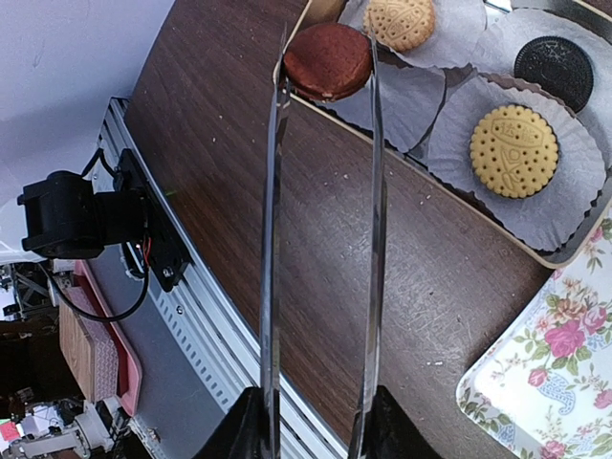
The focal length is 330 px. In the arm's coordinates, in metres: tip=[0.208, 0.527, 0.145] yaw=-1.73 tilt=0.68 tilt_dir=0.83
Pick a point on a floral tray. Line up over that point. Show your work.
Floral tray: at (538, 391)
Going straight down, the gripper lands at: (426, 300)
Gap right in the picture ≈ 0.084 m
Gap up in the picture ≈ -0.056 m
Picture right, in the arm's axes = (cos(yaw), sin(yaw)) = (cos(-1.73), sin(-1.73)) = (-0.159, -0.987)
Picture up, in the arm's axes = (-sin(yaw), cos(yaw)) = (0.987, -0.159)
Move = gap right · picture right + gap up · picture up = 0.084 · (-0.159, -0.987) + (-0.056) · (0.987, -0.159) = (-0.069, -0.074) m
Goal = tip + move = (0.208, 0.527) + (-0.069, -0.074) = (0.139, 0.453) m
Length of the move = √((-0.069)² + (-0.074)²) = 0.101 m
Already lined up (within 0.02 m)? 0.101 ≥ 0.02, so no
